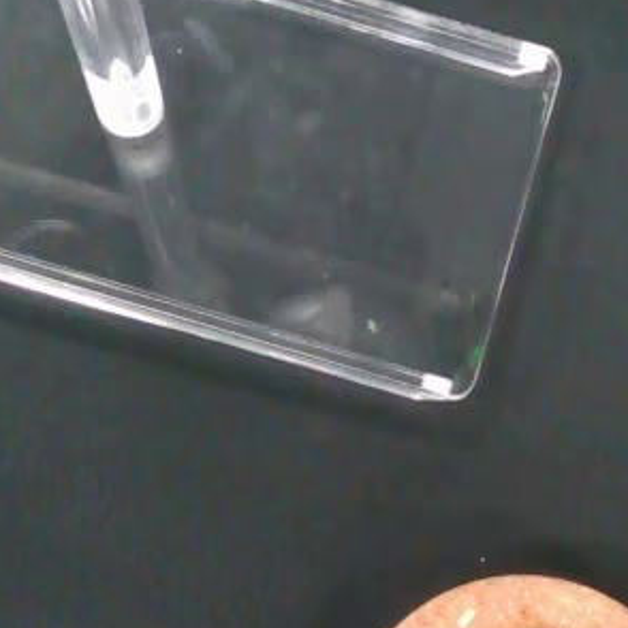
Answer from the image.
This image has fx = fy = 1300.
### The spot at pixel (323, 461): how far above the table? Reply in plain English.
It's 0 millimeters up.

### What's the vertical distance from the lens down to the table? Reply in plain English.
It's 299 millimeters up.

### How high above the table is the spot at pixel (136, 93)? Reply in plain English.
Its height is 24 millimeters.

